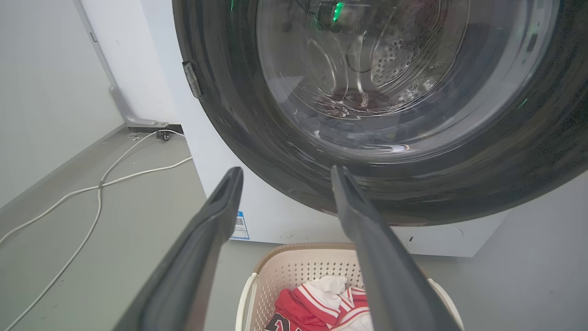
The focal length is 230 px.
From the camera, how far is pixel [60, 88]? Tell me briefly.
About 804 mm.
Tell me the distance between pixel [513, 307] and pixel [524, 14]. Tell me briefly.
I'd say 562 mm.
Pick the nearer of pixel [156, 144] and pixel [524, 14]. Tell me briefly.
Going with pixel [524, 14].
